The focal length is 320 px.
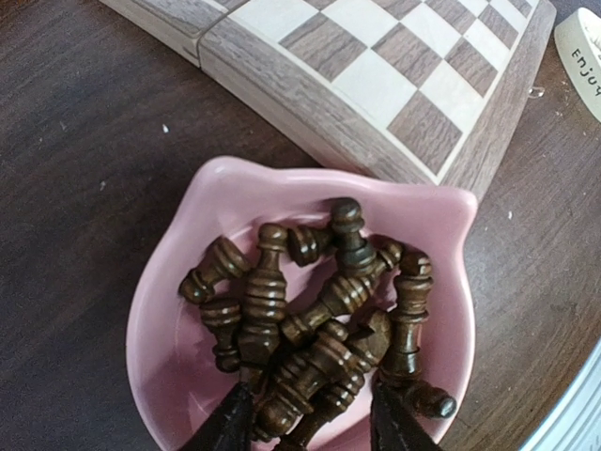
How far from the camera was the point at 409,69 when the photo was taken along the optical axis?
0.13 meters

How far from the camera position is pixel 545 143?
18.1 cm

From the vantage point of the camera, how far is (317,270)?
0.13m

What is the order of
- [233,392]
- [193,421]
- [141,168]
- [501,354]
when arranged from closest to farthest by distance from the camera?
[233,392] < [193,421] < [141,168] < [501,354]

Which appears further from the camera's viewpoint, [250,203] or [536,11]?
[536,11]

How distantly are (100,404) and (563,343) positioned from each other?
29.0 cm

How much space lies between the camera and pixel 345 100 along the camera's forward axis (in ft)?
0.40

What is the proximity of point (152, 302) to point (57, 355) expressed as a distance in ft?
0.26

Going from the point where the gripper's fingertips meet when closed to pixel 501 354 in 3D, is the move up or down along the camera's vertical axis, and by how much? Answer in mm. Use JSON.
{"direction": "down", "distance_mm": 19}

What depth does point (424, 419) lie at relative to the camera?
0.11 m

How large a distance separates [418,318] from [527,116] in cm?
17.6

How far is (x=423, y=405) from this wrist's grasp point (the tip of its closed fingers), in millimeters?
41

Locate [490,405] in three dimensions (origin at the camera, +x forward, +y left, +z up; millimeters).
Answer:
(152, -111, -104)

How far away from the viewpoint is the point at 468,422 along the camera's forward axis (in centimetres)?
14.8

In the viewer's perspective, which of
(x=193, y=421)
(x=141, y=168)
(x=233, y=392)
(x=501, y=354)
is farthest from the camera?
(x=501, y=354)

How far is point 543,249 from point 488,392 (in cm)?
9.9

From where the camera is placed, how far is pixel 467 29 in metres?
0.14

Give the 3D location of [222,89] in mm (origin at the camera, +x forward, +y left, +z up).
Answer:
(138, 42, 70)

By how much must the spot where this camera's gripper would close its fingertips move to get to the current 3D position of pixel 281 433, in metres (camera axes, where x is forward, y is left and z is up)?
(0.003, 0.011, -0.017)

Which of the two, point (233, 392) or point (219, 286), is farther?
point (219, 286)

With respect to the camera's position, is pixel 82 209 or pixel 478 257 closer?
pixel 82 209

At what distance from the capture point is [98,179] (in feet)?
0.40

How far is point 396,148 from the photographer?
4.90 inches

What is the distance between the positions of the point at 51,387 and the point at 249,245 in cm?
12.6

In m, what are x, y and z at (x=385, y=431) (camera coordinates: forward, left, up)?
(0.073, -0.021, -0.053)

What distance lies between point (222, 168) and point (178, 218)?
0.02 metres

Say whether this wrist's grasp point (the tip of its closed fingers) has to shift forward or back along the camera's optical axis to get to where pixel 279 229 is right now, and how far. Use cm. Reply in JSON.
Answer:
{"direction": "forward", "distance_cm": 2.1}
